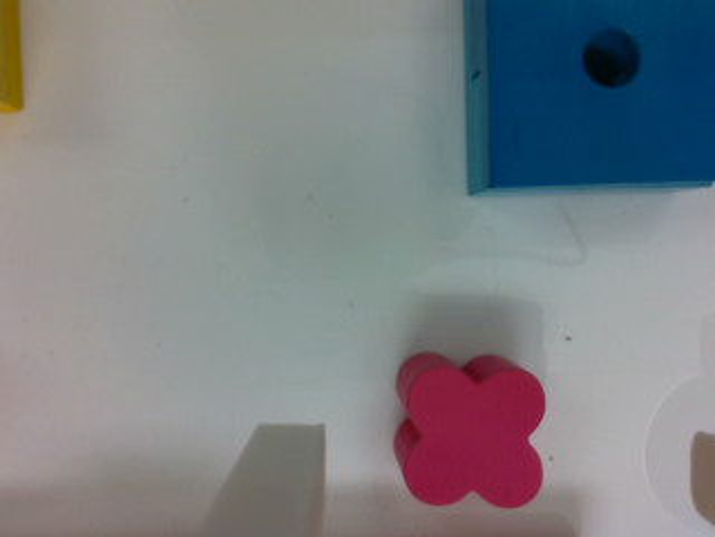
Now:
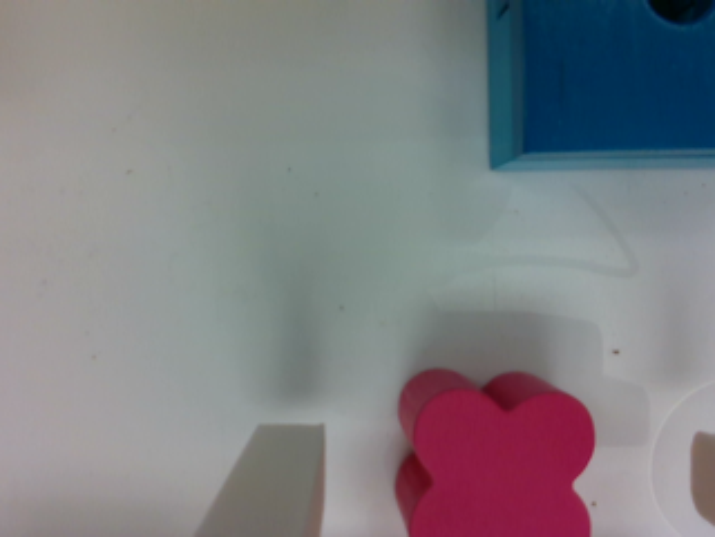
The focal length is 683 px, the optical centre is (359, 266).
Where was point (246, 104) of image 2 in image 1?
[274, 143]
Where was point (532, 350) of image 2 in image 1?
[501, 336]
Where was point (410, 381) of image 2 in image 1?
[405, 362]
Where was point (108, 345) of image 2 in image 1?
[168, 335]
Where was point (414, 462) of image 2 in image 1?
[408, 423]
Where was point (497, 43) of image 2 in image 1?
[471, 97]
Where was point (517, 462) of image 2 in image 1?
[485, 421]
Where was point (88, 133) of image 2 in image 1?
[150, 168]
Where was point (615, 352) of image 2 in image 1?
[567, 338]
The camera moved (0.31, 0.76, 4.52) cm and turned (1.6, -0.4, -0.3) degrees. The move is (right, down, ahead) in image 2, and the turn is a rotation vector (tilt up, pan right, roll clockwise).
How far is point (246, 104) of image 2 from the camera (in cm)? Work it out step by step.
Match in image 1: (274, 143)
Lens distortion: small
With the camera's turn undone = (274, 143) rotated by (-1.6, 0.4, 0.3) degrees = (280, 162)
Shift in y = 162 − 104 = 58 px
Pixels from centre = 162 − 266 = -104 px
Depth = (focal length × move down − pixels from centre × move ahead) / shift = (683 × 0.76 − (-104) × 4.52) / 58 = (519.08 − (-470.08)) / 58 = 989.16 / 58 = 17.1 cm
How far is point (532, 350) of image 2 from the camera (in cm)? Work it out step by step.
Match in image 1: (501, 336)
Lens distortion: small
With the camera's turn undone = (501, 336) rotated by (-1.6, 0.4, 0.3) degrees = (506, 356)
Shift in x = 506 − 532 = -26 px
Pixels from centre = 506 − 359 = 147 px
Depth = (focal length × move right − pixels from centre × move ahead) / shift = (683 × 0.31 − 147 × 4.52) / (-26) = (211.73 − 664.44) / (-26) = -452.71 / (-26) = 17.4 cm
